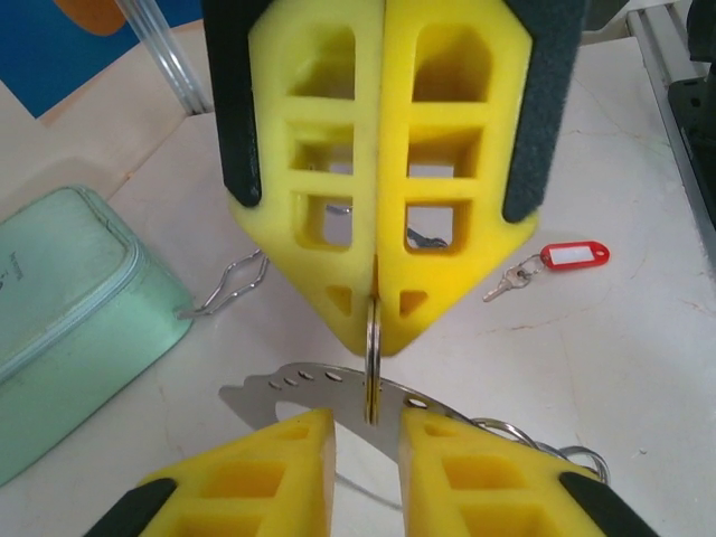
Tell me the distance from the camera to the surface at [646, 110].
17 inches.
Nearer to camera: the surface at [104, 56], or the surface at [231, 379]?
The surface at [231, 379].
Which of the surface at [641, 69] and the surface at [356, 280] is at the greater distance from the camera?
The surface at [641, 69].
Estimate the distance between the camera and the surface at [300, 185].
3 inches.
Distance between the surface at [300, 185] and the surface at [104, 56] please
32 inches.
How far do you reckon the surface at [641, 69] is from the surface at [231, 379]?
20 inches.
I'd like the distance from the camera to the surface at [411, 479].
3 inches.
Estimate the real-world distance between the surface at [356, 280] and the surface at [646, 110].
18 inches.
